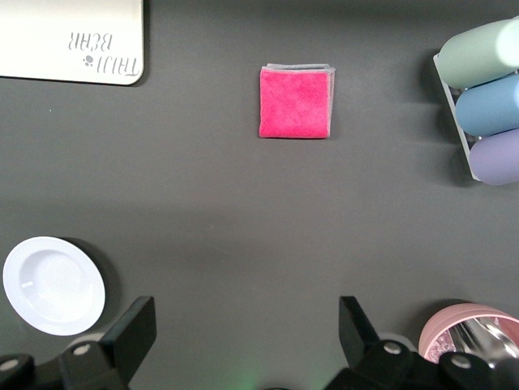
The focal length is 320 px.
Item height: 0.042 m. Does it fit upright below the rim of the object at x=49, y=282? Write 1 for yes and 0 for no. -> 0
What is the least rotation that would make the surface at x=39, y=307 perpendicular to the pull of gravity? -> 26°
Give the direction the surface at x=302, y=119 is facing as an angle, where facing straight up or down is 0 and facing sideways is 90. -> 1°
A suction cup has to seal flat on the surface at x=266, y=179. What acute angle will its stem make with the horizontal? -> 90°
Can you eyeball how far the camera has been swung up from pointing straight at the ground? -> 14°
